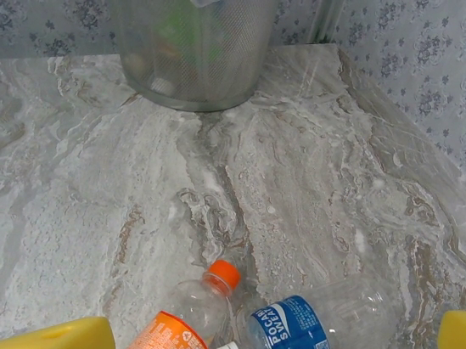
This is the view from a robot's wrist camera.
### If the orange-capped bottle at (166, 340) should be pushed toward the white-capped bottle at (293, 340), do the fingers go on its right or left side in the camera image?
Left.

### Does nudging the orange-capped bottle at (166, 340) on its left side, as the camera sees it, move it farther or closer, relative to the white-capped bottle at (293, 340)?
Closer.

